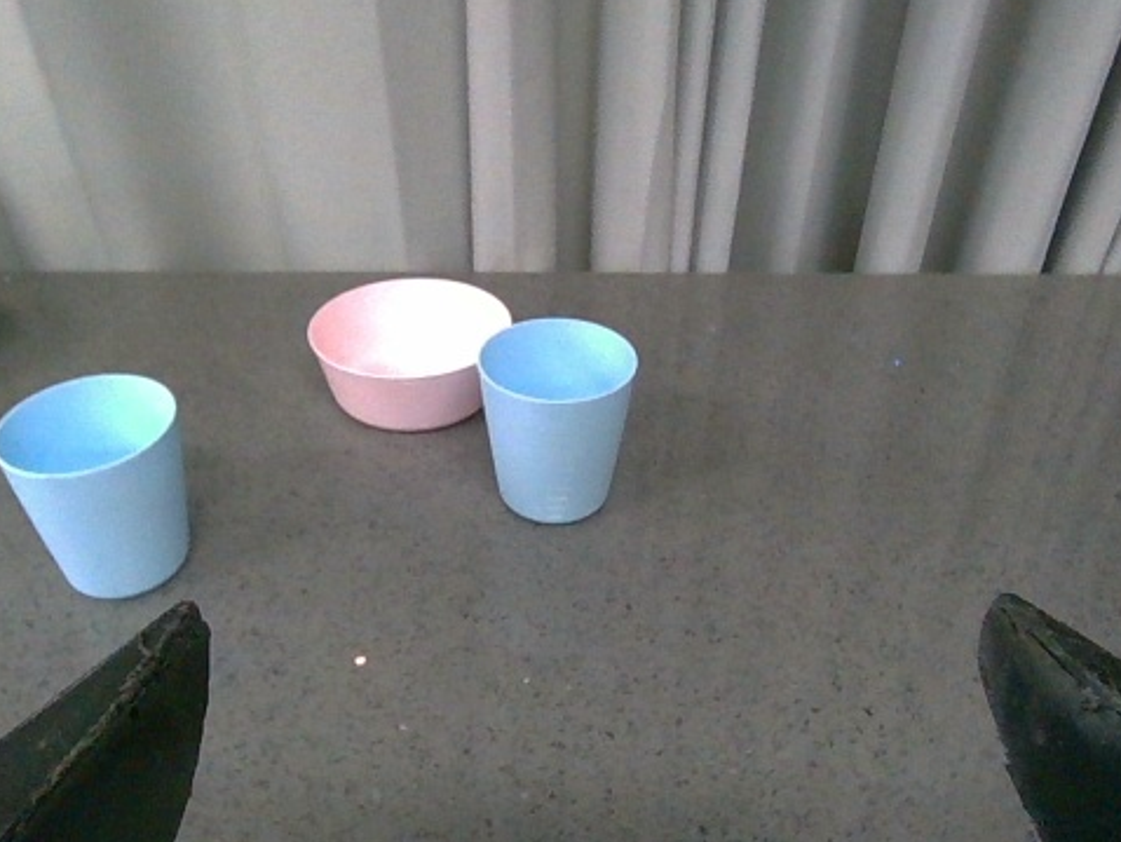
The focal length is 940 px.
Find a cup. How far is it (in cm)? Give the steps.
Location: (87, 449)
Edges: (58, 383), (169, 576)
Size in the image = sqrt((169 - 58)^2 + (576 - 383)^2) = 223 px
True size: about 10.2 cm
Distance = focal length * true size / size in the image = 940 * 10.2 / 223 = 43.0 cm
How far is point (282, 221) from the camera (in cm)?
71.5
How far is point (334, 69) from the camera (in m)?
0.638
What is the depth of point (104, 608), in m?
0.422
